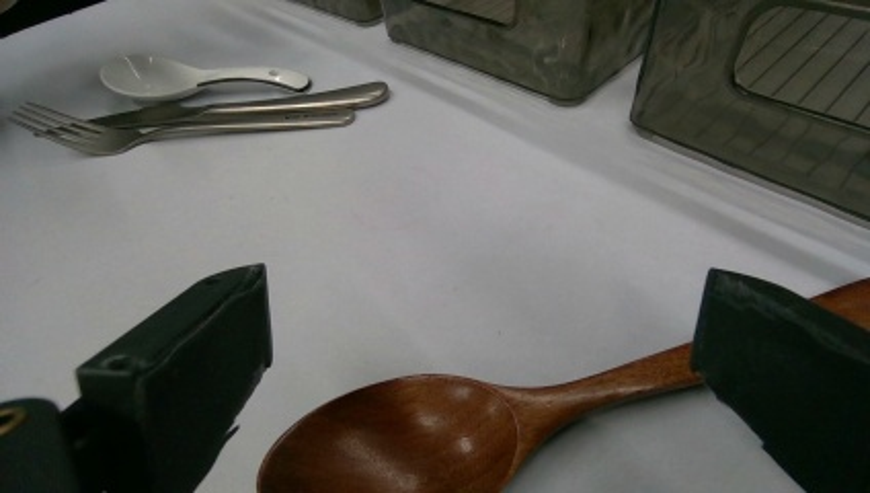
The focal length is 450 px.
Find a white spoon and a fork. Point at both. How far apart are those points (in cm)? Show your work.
White spoon: at (146, 77), depth: about 27.8 cm
Fork: at (89, 138), depth: about 26.1 cm
Gap across the image: about 4.9 cm
Depth gap = 27.8 - 26.1 = 1.7 cm
Straight-line distance = sqrt(gap across the image^2 + depth gap^2) = sqrt(4.9^2 + 1.7^2) = 5.2 cm
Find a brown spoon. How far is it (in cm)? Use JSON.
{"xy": [427, 434], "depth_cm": 11.6}
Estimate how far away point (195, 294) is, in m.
0.07
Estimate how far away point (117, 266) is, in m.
0.19
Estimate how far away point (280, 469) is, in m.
0.11
